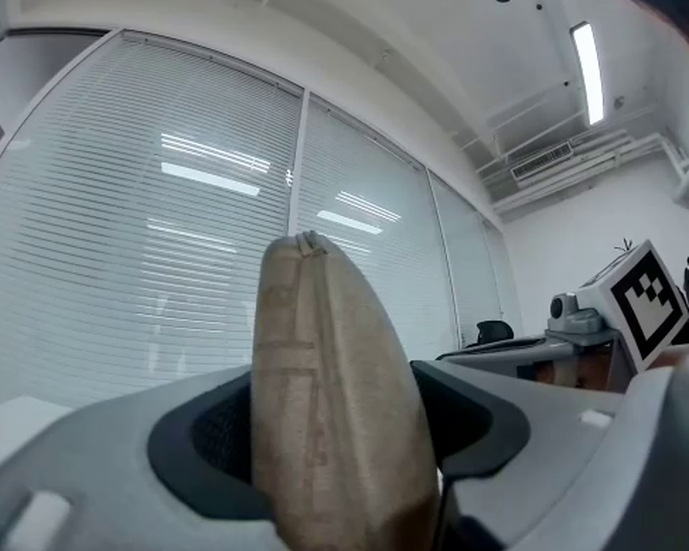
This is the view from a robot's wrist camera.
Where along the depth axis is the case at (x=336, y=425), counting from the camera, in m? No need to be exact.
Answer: I'd say 0.06 meters.
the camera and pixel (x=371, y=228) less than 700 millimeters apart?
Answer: nope
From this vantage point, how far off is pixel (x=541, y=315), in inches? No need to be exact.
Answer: Approximately 96 inches.
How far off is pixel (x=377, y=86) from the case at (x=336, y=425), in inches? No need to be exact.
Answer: Somewhere around 91 inches.
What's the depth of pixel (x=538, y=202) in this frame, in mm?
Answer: 2767 millimeters, roughly.
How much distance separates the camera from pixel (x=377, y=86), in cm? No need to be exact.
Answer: Roughly 153 centimeters.
